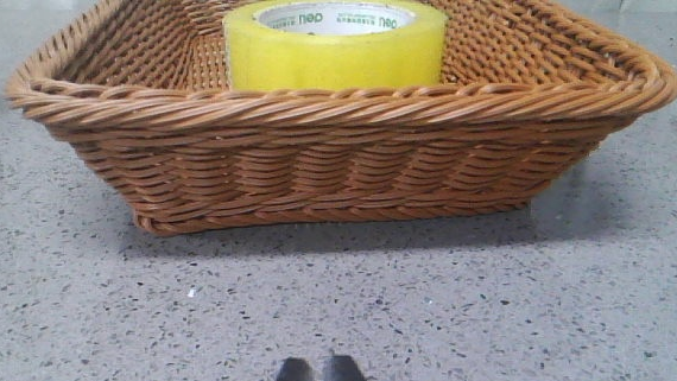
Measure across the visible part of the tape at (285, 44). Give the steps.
True size ≈ 10.3 cm
Opposite edges: (226, 45), (443, 45)
Size in pixels = 443 - 226 = 217 px
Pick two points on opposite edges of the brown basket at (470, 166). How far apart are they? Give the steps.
True size ≈ 20.5 cm
Opposite edges: (27, 117), (637, 117)
Size in pixels = 637 - 27 = 610 px
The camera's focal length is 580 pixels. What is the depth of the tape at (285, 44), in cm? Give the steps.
Depth = focal length × true size / size in pixels = 580 × 10.3 / 217 = 27.5 cm
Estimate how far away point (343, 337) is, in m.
0.196
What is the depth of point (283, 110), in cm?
18.8
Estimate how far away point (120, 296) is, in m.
0.214
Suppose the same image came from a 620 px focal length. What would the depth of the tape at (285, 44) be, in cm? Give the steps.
Depth = focal length × true size / size in pixels = 620 × 10.3 / 217 = 29.4 cm
